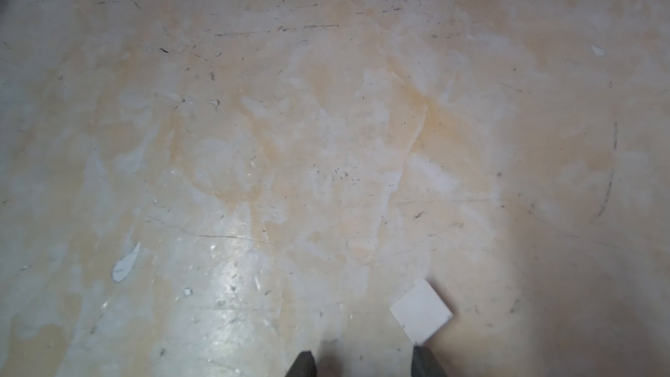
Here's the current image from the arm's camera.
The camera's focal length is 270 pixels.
Find the true width of the white usb cover near 422,314. [cm] Spell it out. Two centimetres
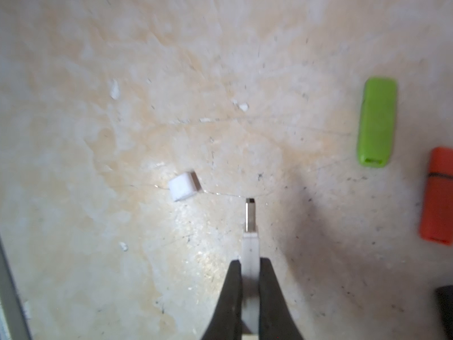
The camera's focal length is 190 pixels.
Find the true width of the small white block near 181,184. [cm] Spell it out. Two centimetres
